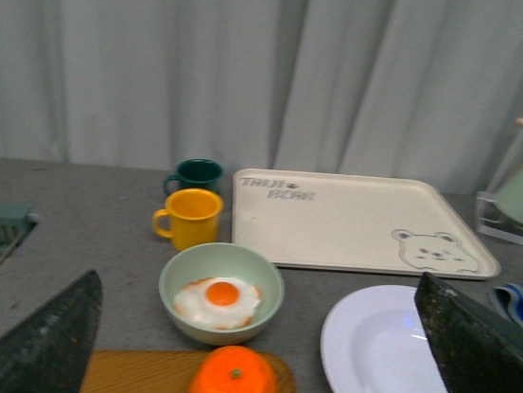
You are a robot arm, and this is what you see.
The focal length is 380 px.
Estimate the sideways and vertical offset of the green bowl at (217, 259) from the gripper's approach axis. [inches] To center the green bowl at (217, 259) on the tool axis, the gripper moves 0.5 inches left and 8.4 inches down.
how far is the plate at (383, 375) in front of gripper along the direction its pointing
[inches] The axial distance from the jaws to the plate at (383, 375) is 6.7 inches.
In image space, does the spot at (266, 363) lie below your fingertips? Yes.
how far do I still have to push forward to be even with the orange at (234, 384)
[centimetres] Measured along the approach axis, the fingertips are short of the orange at (234, 384) by 11.1 centimetres.
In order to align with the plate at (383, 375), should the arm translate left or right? In this image, the plate at (383, 375) sits on the gripper's right.
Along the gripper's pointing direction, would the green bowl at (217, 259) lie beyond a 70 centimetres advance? no
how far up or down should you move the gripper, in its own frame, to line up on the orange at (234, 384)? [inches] The up/down offset of the orange at (234, 384) from the tool axis, in the end effector's frame, is 7.8 inches down.
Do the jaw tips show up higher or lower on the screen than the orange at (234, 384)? The jaw tips are higher in the photo.
